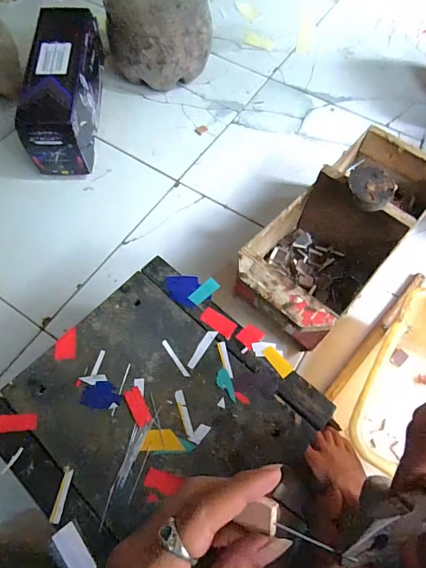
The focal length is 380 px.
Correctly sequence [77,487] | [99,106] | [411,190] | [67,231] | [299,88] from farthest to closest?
[299,88], [99,106], [67,231], [411,190], [77,487]

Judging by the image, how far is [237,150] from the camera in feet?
2.704

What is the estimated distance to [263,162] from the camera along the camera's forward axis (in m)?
0.813

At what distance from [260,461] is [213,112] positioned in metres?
0.762

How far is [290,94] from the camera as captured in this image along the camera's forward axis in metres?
0.891

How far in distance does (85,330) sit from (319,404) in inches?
10.91

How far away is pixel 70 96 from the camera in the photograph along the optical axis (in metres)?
0.671

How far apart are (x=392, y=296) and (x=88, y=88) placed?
0.711 metres

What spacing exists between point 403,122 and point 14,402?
93.6cm

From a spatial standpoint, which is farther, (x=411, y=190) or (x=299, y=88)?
(x=299, y=88)

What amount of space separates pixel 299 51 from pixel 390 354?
0.782 meters

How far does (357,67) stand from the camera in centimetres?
93.4

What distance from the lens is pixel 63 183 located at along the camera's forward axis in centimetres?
76.8

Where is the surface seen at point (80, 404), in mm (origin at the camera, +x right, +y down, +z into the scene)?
(-141, 128, 401)

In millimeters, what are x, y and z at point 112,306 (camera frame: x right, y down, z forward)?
(-121, 27, 452)

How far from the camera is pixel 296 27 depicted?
0.970 m

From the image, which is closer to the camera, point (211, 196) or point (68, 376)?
point (68, 376)

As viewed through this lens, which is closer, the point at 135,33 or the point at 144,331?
the point at 144,331

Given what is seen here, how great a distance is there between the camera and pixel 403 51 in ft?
3.126

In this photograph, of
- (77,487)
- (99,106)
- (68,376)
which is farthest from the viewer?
(99,106)

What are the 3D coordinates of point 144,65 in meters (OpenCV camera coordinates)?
(-0.150, -0.475, 0.804)

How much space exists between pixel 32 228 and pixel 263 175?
482 millimetres

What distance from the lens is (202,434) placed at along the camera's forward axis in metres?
0.396
